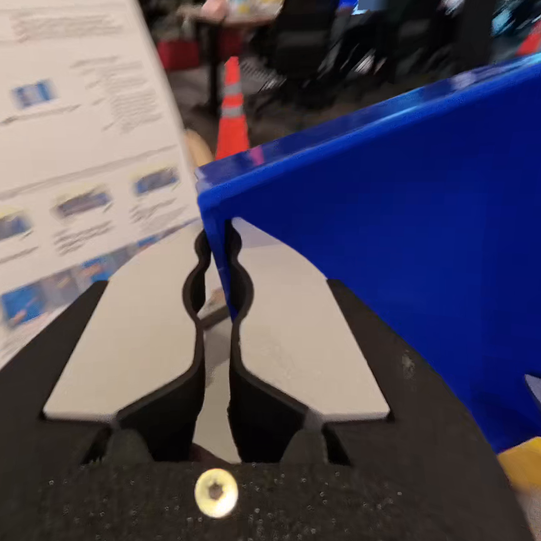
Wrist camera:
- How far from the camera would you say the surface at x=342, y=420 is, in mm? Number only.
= 67
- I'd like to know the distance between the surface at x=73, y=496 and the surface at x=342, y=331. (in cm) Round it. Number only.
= 6
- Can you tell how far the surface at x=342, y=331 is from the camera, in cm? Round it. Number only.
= 8
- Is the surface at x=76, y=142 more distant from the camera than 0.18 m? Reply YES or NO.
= YES
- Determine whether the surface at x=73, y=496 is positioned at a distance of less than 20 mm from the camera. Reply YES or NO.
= NO
